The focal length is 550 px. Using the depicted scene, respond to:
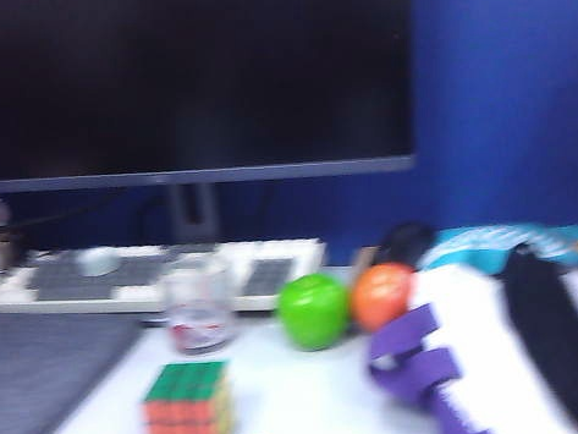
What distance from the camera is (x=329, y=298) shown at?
0.579 metres

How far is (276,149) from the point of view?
25.78 inches

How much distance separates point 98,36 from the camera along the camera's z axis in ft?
2.139

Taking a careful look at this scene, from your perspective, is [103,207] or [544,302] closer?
[544,302]

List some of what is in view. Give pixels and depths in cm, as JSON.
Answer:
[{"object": "cube", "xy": [188, 411], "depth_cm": 42.8}]

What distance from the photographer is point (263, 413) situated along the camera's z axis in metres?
0.500

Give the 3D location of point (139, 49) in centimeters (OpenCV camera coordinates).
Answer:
(-17.0, -19.1, 64.8)

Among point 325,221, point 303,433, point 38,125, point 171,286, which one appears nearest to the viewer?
point 303,433

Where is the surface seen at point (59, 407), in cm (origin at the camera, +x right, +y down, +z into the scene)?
(-21.2, 17.6, 51.5)

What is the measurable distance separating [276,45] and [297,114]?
0.077m

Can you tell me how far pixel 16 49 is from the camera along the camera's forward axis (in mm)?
675

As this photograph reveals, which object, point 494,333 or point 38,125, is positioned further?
point 38,125

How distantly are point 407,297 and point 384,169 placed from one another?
0.155m

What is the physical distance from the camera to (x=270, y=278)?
0.696 metres

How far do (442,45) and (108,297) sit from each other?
0.519 metres

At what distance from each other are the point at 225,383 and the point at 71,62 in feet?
1.406

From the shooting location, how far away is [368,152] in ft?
2.088

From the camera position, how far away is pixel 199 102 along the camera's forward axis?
65.5cm
